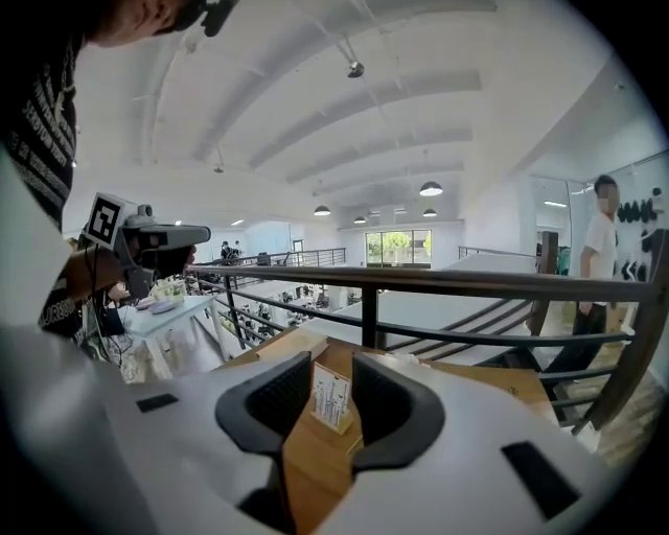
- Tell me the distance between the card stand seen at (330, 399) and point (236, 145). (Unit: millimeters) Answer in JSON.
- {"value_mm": 4534}
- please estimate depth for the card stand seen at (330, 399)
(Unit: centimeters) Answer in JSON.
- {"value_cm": 27.4}
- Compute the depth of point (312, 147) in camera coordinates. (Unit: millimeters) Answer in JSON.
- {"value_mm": 3314}
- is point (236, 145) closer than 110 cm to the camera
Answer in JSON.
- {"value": false}
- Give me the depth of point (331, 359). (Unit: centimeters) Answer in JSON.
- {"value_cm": 49.4}
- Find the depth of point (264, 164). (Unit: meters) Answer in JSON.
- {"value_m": 3.666}
